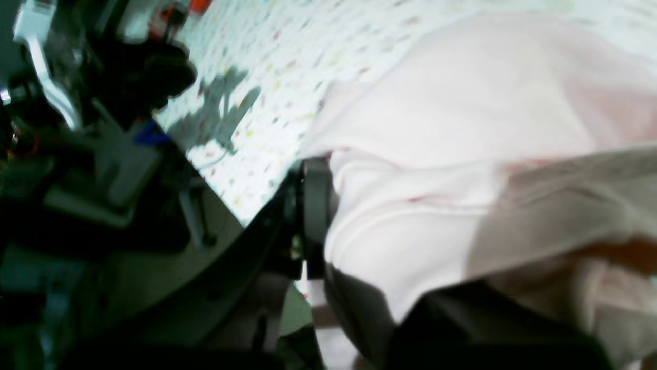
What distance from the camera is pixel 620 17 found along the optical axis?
0.706ft

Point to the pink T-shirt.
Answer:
(436, 170)

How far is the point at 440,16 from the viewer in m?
0.32

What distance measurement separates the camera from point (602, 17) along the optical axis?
222 millimetres

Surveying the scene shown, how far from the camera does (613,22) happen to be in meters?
0.22

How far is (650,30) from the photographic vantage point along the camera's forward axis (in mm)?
203

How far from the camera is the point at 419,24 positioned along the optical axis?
32.5cm
